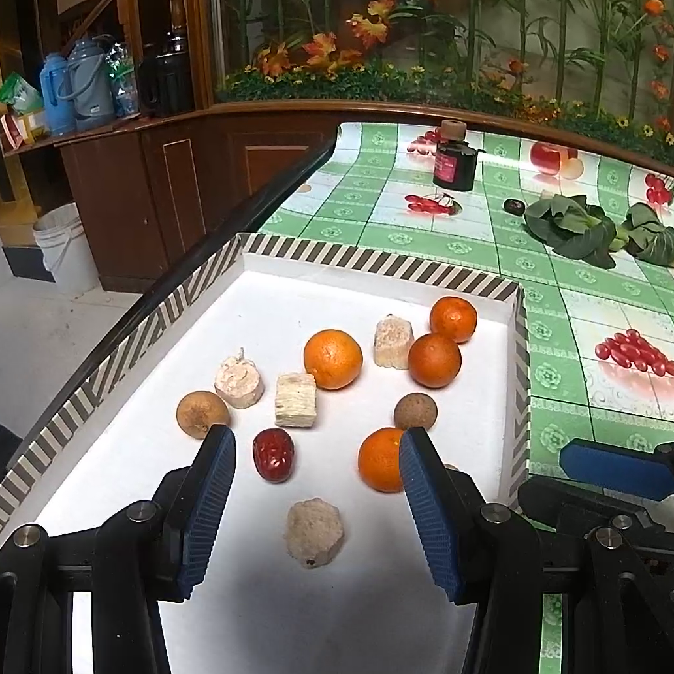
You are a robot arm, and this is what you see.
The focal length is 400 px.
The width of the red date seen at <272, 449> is 0.8 inches.
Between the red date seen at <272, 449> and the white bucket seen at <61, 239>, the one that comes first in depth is the red date.
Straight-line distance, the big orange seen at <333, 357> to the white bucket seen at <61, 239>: 68.7 inches.
